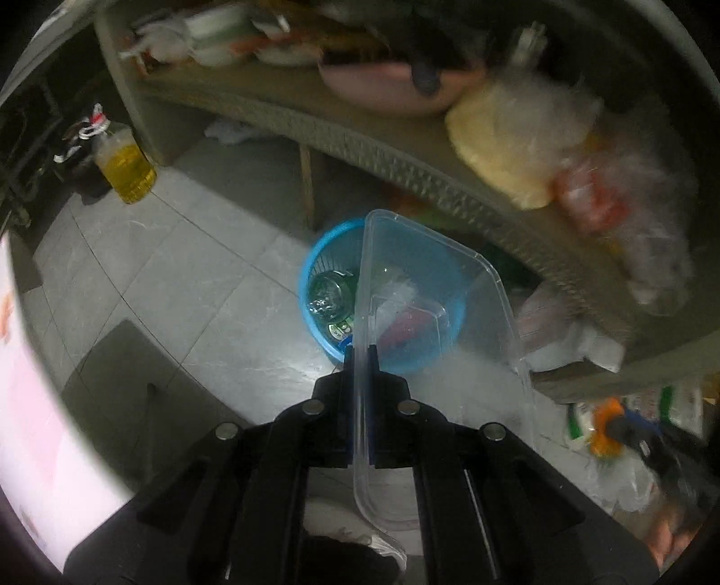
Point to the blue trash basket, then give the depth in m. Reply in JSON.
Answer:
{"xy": [312, 270], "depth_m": 0.416}

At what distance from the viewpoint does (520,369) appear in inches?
6.44

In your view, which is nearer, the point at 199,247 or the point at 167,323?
the point at 167,323

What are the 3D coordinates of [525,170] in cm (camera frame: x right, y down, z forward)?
(20.2, -14.4, 27.8)

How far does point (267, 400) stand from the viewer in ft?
1.72

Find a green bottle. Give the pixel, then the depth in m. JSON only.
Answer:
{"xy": [326, 299], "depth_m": 0.383}

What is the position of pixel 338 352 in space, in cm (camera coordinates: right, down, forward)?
(-3.3, 9.0, 36.9)

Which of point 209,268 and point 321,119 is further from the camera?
point 209,268

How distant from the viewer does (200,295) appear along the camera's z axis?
59.2cm

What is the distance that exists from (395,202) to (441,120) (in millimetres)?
271

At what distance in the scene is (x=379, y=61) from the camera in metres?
0.24

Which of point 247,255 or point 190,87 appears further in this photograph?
point 247,255

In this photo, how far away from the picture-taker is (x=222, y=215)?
68.1 centimetres

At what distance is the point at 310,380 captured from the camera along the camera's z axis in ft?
1.81

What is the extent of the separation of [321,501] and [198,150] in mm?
1101

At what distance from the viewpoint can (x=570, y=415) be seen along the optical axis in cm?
55.2

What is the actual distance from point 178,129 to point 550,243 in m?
1.07

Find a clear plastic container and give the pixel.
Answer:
(432, 288)

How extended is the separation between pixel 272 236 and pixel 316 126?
0.37 m

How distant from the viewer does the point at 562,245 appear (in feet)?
0.96
